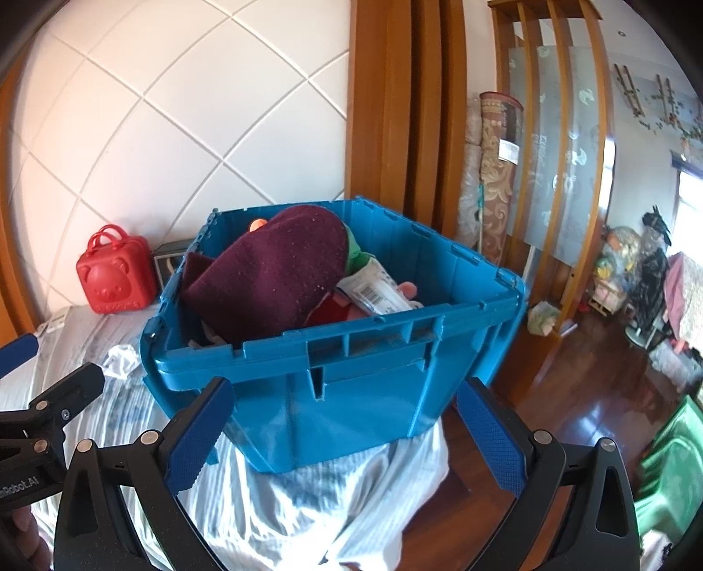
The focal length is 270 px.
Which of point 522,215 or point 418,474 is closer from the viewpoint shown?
point 418,474

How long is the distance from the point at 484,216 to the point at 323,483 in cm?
108.9

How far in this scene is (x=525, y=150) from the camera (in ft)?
2.888

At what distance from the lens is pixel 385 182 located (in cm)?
82.1

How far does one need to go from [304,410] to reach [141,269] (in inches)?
27.41

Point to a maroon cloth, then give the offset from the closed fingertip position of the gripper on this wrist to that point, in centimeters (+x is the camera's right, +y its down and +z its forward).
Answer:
[273, 272], offset (-6.5, -5.8, 10.0)

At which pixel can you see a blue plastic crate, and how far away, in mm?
[351,387], 230 mm

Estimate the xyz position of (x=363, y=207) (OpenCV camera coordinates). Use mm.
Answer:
(39, -212, 614)

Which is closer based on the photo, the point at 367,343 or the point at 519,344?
the point at 367,343

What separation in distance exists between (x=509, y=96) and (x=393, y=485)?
1.315m

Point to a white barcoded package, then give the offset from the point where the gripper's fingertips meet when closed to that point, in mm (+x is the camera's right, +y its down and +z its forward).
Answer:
(378, 292), offset (30, -42, 141)

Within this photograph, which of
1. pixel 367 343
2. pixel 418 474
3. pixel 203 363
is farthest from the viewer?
pixel 418 474

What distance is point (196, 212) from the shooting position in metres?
0.751

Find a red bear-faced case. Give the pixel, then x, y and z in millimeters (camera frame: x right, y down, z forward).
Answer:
(114, 278), at (-681, -58, 582)

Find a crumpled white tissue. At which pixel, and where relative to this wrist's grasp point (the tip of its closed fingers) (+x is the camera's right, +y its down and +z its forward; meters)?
[120,358], offset (-0.528, 0.103, 0.330)

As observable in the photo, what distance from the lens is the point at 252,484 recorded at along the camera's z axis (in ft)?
0.971

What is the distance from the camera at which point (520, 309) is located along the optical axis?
0.251 meters

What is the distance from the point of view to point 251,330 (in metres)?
0.235

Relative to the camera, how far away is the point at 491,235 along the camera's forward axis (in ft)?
3.342

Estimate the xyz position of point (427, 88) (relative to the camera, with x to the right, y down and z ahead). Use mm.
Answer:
(268, -700, 676)

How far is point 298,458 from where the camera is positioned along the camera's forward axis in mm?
299

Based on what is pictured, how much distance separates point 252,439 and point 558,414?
1516 millimetres
